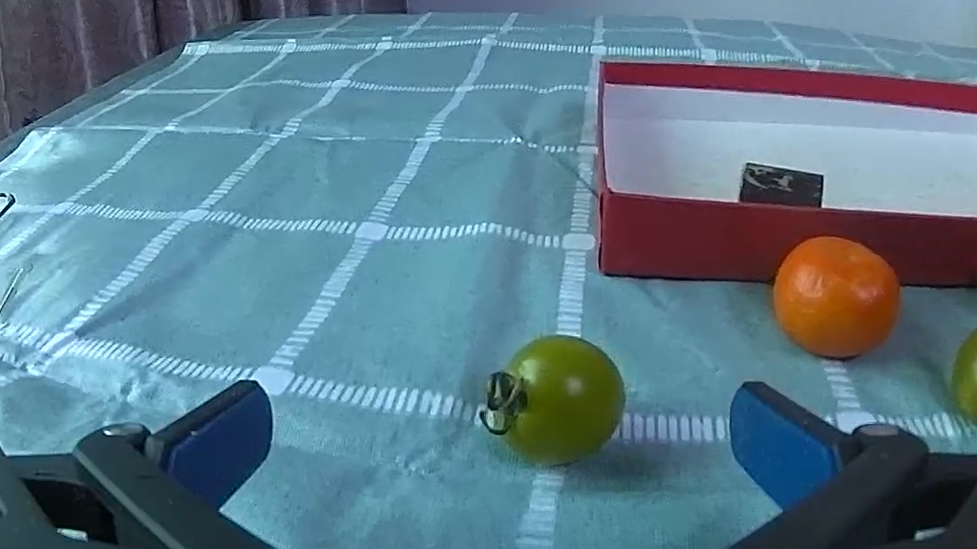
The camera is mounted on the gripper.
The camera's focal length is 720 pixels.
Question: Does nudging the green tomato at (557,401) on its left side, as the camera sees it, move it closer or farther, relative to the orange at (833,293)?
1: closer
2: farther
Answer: 1: closer

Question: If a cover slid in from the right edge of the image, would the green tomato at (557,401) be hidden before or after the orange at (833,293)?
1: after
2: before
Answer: 1: after

